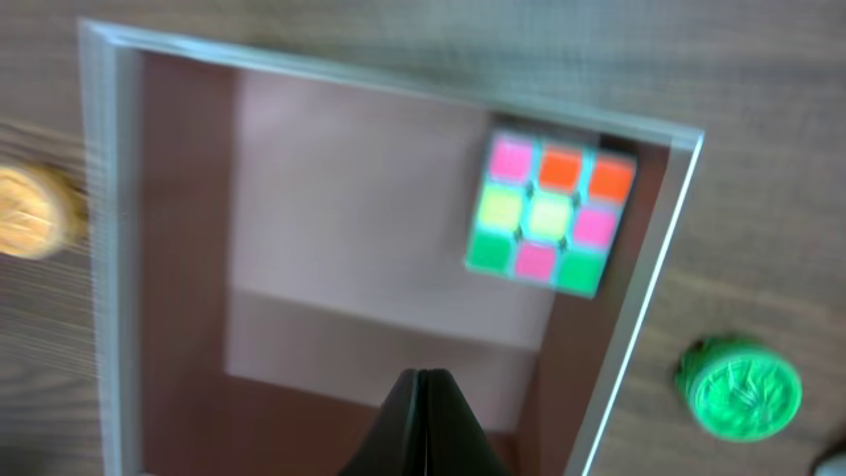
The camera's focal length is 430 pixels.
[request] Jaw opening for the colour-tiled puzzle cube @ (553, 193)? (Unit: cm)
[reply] 5.5 centimetres
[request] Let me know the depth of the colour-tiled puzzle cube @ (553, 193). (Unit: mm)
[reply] 165 millimetres
